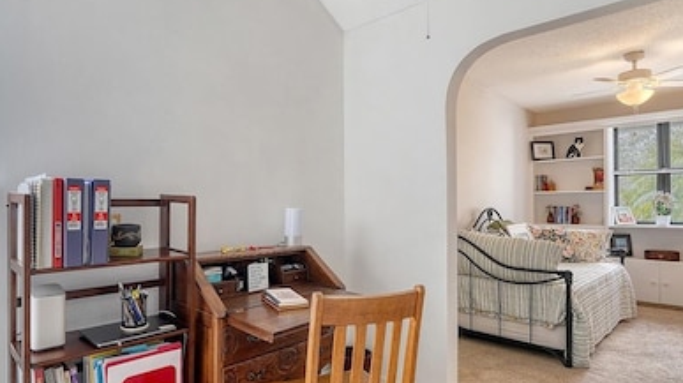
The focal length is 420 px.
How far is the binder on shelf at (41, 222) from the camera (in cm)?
144.6
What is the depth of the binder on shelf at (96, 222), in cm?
153.9
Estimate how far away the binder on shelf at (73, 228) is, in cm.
148.8
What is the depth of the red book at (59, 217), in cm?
146.2
